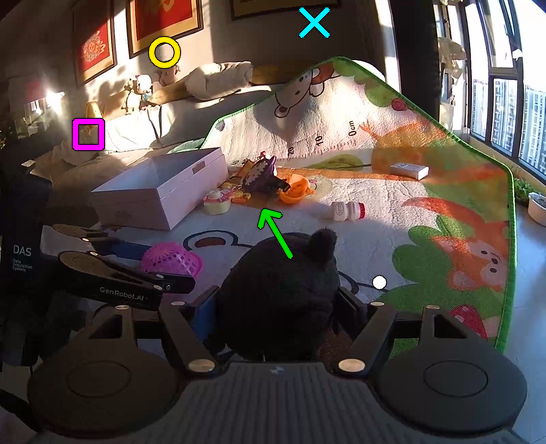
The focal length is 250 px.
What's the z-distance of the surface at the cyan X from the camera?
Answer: Somewhere near 111.8 centimetres.
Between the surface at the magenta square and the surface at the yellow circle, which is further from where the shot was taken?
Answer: Looks like the surface at the magenta square.
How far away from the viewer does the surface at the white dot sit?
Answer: Estimated at 23.2 centimetres.
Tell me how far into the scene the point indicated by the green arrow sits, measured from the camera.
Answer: I'd say 37.6 centimetres.
